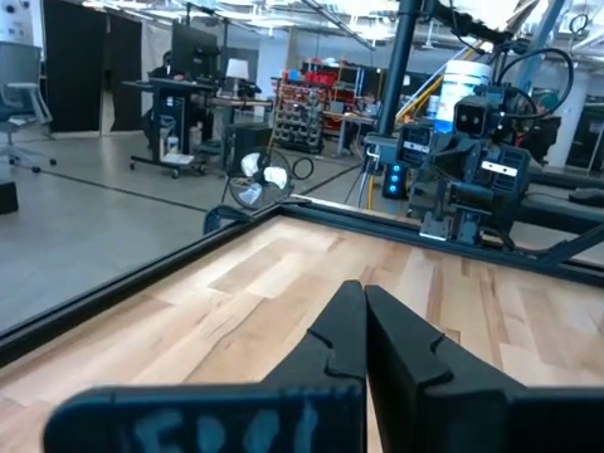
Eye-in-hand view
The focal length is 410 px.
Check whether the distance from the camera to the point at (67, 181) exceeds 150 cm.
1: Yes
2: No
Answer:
1
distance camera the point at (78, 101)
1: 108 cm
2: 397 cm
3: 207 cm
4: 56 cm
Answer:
2
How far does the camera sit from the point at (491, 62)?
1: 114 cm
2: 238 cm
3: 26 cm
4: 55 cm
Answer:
4
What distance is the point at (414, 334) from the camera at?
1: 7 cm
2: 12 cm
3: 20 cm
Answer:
1
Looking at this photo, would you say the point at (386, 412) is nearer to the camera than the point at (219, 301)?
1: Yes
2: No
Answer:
1
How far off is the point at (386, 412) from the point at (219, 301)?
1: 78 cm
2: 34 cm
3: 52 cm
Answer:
2
